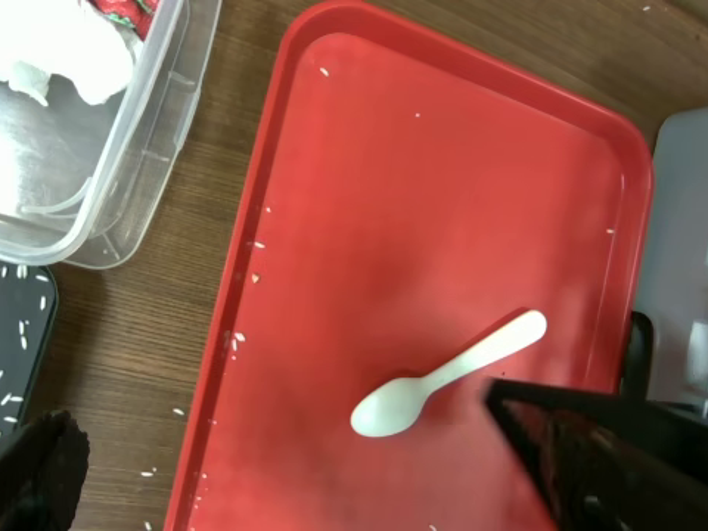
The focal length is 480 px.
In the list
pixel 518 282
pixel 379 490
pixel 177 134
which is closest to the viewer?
pixel 177 134

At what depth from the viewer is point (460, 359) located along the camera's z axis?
332 mm

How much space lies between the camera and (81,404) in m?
0.248

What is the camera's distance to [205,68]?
10.61 inches

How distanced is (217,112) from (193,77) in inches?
0.90

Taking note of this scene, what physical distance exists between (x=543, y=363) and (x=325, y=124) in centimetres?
23.1

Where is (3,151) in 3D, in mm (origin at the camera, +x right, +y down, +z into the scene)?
(-180, -59, 230)

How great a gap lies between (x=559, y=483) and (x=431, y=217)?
24.3 centimetres

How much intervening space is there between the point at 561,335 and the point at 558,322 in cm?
1.0

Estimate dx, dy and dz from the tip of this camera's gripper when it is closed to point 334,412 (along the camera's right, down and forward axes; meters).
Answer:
(-0.004, 0.058, 0.205)

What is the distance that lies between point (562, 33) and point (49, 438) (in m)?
0.413

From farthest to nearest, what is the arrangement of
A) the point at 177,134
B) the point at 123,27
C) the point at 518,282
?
1. the point at 518,282
2. the point at 177,134
3. the point at 123,27

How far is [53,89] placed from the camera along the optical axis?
0.775ft

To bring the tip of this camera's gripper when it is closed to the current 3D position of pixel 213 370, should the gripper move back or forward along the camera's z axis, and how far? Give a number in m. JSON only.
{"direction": "forward", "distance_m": 0.171}

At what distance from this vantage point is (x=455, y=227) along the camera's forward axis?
0.331m

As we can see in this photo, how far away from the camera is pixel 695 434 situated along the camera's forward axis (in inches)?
7.30

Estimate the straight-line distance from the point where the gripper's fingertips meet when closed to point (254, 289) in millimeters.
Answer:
193

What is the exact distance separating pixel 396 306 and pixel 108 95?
0.204 metres

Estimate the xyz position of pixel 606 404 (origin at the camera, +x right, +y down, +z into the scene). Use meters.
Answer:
(0.102, 0.057, 0.202)

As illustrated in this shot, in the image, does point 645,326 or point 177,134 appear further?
point 645,326

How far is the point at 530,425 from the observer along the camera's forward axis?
0.225 metres

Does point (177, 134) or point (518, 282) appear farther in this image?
point (518, 282)

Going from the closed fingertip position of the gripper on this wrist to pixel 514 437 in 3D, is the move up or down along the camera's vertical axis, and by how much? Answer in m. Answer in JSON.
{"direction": "down", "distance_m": 0.048}

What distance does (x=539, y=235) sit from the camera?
1.172ft

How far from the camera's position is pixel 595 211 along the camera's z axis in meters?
0.377

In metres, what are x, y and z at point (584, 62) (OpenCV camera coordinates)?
(0.175, -0.155, 0.378)

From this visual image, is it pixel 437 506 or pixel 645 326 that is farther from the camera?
pixel 645 326
